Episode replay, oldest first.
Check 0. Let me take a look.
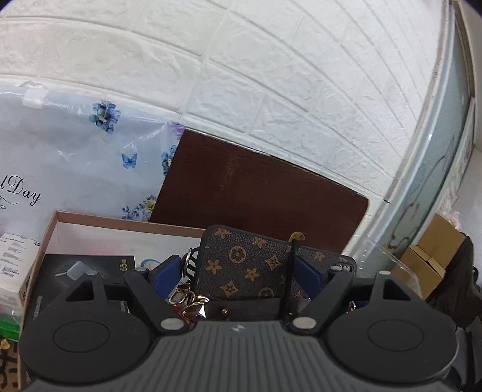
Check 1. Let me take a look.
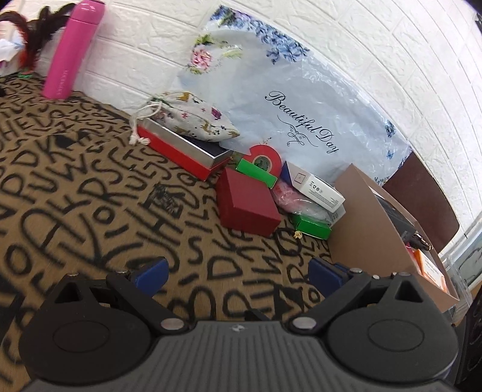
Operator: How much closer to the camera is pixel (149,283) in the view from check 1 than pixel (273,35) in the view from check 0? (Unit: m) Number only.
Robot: 0.142
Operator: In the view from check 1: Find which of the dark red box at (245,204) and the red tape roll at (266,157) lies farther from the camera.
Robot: red tape roll
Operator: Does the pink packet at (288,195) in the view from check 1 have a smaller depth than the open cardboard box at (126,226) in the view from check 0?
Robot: No
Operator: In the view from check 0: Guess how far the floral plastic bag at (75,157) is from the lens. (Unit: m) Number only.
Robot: 0.194
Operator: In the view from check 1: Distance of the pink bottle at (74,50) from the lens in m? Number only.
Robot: 0.233
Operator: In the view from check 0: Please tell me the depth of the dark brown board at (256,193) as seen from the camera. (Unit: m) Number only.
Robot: 0.327
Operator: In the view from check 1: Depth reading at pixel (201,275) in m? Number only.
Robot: 0.198
